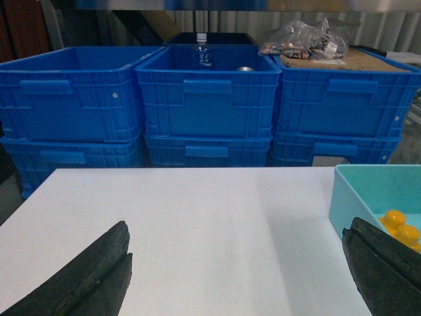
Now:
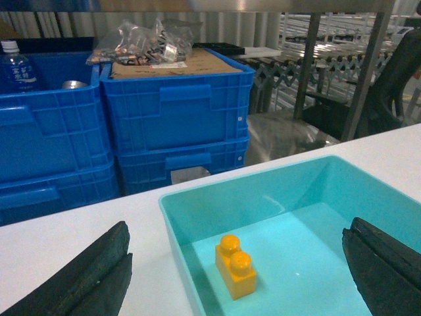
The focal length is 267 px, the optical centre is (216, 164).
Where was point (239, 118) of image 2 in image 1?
[396, 118]
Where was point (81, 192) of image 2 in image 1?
[243, 157]
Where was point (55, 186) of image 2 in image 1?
[227, 147]
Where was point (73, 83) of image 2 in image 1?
[245, 69]
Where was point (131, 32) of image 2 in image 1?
[301, 29]
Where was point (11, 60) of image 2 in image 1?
[199, 48]
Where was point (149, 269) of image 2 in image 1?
[310, 224]
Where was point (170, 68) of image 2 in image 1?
[331, 64]
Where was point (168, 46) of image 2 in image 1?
[329, 44]
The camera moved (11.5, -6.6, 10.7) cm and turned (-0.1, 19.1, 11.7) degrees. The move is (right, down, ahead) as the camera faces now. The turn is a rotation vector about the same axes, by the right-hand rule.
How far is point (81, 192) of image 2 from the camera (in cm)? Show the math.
Same point in image 1: (243, 157)
Lens distortion: small
With the camera's turn undone = (243, 157) rotated by (0.1, -19.1, -11.7) degrees = (151, 160)
Parallax in x = 151 - 81 = 70 px
Pixels from centre = 151 - 216 = -65 px
Depth = (focal length * move right - pixels from centre * move ahead) / parallax = (267 * 11.5 - (-65) * 10.7) / 70 = (3070.5 - (-695.5)) / 70 = 3766 / 70 = 53.8 cm
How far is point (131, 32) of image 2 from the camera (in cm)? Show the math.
Same point in image 1: (301, 29)
Lens distortion: small
With the camera's turn undone = (301, 29) rotated by (0.1, -19.1, -11.7) degrees = (182, 28)
Parallax in x = 182 - 131 = 51 px
Pixels from centre = 182 - 216 = -34 px
Depth = (focal length * move right - pixels from centre * move ahead) / parallax = (267 * 11.5 - (-34) * 10.7) / 51 = (3070.5 - (-363.8)) / 51 = 3434.3 / 51 = 67.3 cm
